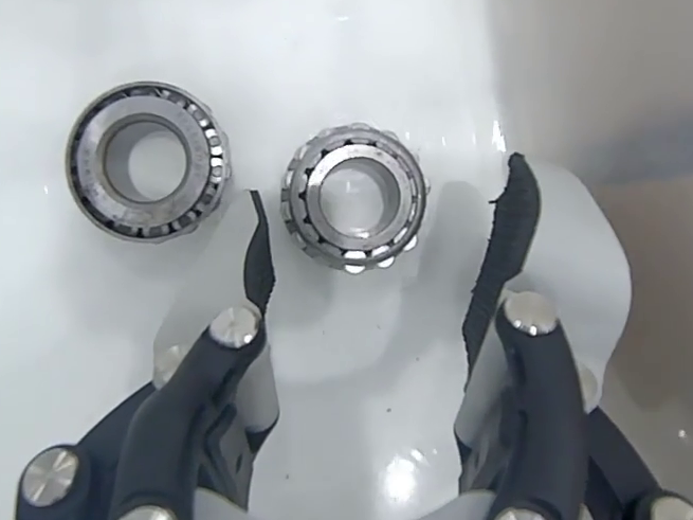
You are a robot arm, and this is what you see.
Prompt: From this photo, how wide is the smaller bearing at (354,195)? A rough figure will do. Tell me briefly.
Response: Probably around 0.04m.

Prompt: Depth estimate for the smaller bearing at (354,195), please. A rough figure will do. Tell me briefly.
Response: Around 0.13m.

Prompt: The larger bearing at (145,175) from the smaller bearing at (354,195), distance? A rough figure will do. Tell me briefly.
Response: Close to 0.05m.

